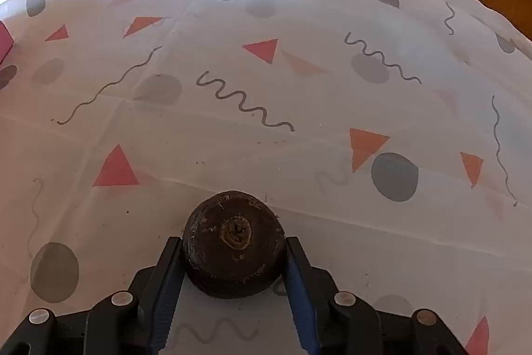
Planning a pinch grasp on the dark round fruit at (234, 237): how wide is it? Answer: Best guess: 4 centimetres.
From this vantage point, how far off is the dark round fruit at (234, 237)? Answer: It's roughly 11 centimetres from the lens.
